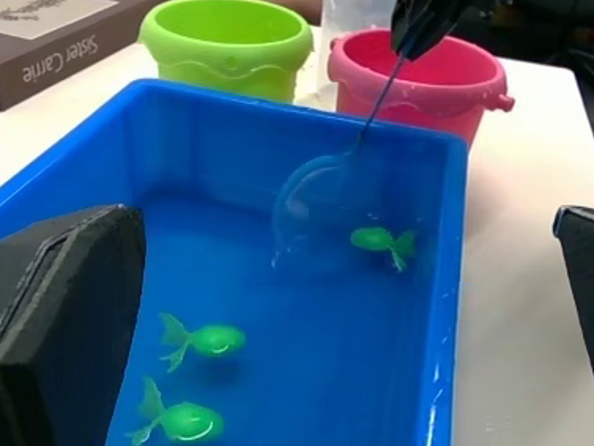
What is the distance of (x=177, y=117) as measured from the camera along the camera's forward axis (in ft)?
1.15

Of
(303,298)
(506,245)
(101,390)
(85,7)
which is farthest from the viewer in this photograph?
(85,7)

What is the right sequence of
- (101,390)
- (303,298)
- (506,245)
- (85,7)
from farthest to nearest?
(85,7)
(506,245)
(303,298)
(101,390)

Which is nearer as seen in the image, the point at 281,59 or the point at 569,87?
the point at 281,59

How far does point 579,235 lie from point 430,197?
23.5 centimetres

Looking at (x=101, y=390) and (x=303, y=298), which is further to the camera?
(x=303, y=298)

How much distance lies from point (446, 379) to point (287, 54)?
0.25 meters

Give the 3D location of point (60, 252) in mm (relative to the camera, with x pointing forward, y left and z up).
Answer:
(70, 27, -3)

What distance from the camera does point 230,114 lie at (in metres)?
0.34

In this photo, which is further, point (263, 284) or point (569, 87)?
point (569, 87)

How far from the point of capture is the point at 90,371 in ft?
0.23

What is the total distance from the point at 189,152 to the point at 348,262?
0.368 feet

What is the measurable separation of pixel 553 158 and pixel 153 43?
1.038ft

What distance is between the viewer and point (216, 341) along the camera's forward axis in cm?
27.0

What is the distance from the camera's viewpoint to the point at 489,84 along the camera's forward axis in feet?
1.11

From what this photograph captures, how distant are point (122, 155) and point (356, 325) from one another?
15.6 centimetres

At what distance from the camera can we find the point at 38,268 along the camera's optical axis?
2.66 inches

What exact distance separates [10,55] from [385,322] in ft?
1.24

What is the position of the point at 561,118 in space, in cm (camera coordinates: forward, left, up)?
(55.7, -23.8, 9.4)

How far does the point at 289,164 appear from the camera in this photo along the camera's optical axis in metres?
0.35

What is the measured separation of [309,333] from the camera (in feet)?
0.94

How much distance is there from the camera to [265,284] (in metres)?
0.31

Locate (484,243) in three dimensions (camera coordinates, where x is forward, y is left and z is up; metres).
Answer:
(0.378, -0.115, -0.013)
